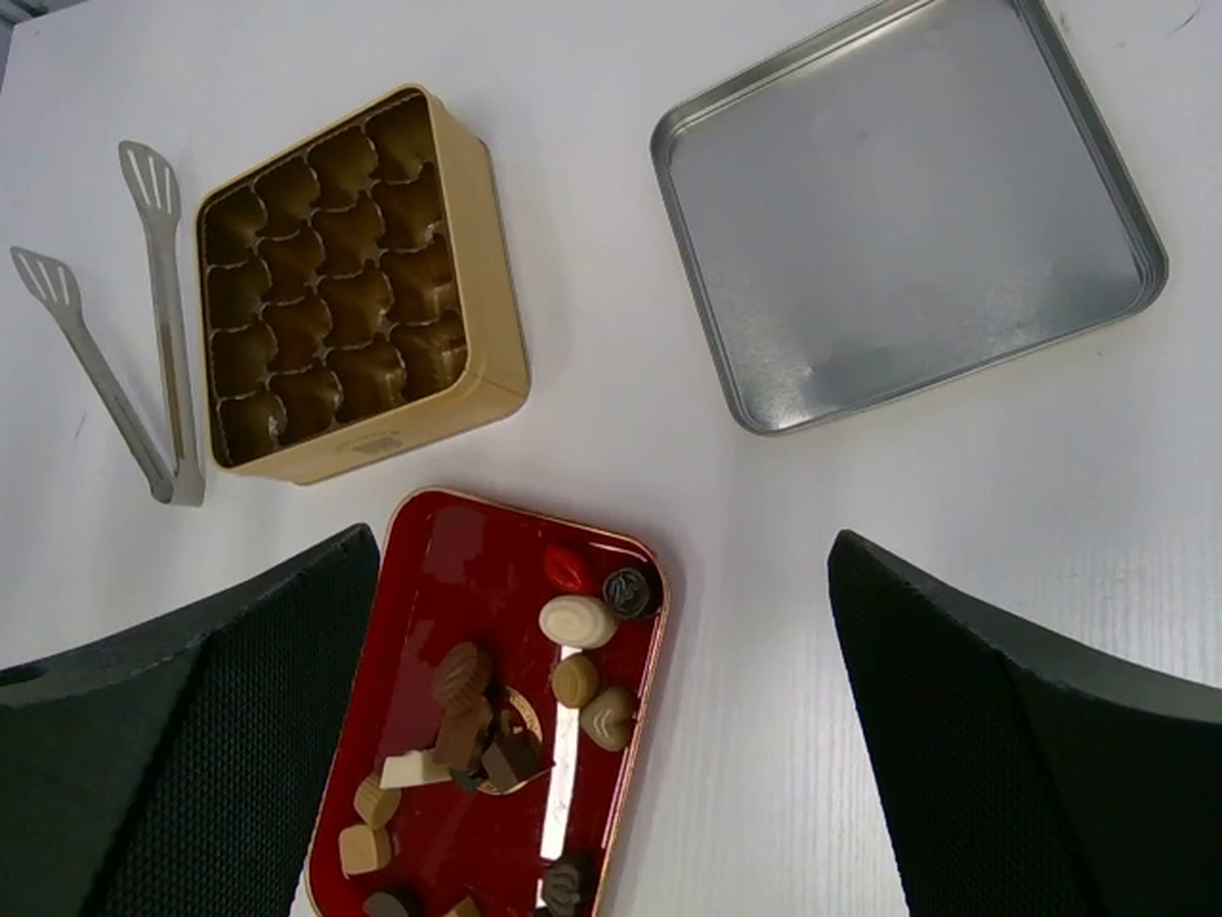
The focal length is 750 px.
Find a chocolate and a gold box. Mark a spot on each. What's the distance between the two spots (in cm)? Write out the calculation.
Chocolate: at (464, 673), depth ≈ 37.5 cm
Gold box: at (363, 335), depth ≈ 40.8 cm
Offset in the image plane ≈ 18.6 cm
Depth offset = 40.8 − 37.5 = 3.3 cm
Total distance = √(offset in the image plane² + depth offset²) = √(18.6² + 3.3²) = 18.9 cm
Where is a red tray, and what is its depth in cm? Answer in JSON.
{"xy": [464, 577], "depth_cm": 40.7}
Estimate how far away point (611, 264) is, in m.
0.403
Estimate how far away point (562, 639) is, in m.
0.367
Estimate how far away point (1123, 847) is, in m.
0.065
